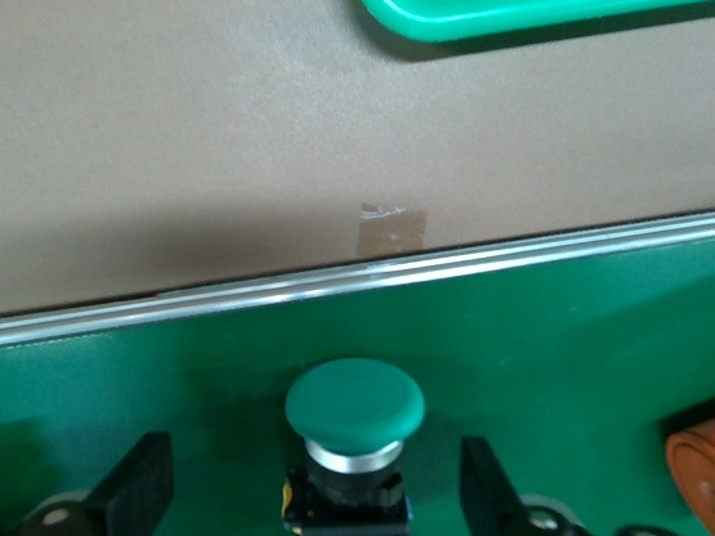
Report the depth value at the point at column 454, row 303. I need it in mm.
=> 157 mm.
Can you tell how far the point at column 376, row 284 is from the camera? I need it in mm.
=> The point at column 376, row 284 sits about 154 mm away.
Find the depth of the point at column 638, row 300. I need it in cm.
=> The point at column 638, row 300 sits about 16.4 cm away.
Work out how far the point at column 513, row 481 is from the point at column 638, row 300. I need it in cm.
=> Somewhere around 7.5 cm.
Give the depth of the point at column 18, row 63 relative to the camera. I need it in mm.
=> I'd estimate 189 mm.
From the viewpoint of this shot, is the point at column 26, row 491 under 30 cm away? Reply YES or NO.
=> YES
